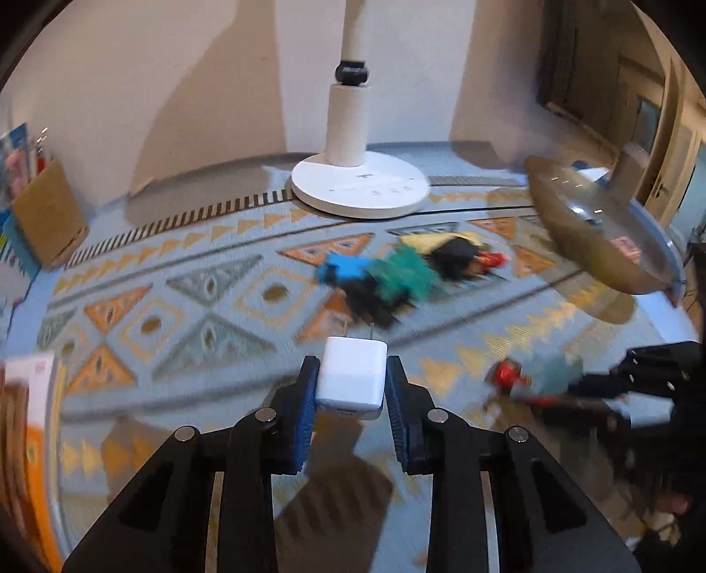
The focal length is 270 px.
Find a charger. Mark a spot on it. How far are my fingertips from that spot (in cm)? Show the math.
Where the fingertips would meet: at (349, 365), depth ≈ 13.1 cm
Charger: at (352, 379), depth ≈ 9.8 cm
Ahead = object depth - fingertip depth = 9.8 - 13.1 = -3.3 cm
Right of the fingertips ≈ 0.1 cm
Down from the fingertips ≈ -0.3 cm
Distance = √(ahead² + right² + down²) = √((-3.3)² + 0.1² + (-0.3)²) = 3.3 cm
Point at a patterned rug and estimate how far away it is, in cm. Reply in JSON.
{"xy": [185, 309], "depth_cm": 17.1}
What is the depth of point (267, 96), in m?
0.26
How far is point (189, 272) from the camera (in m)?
0.20
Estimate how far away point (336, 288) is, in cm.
19.3
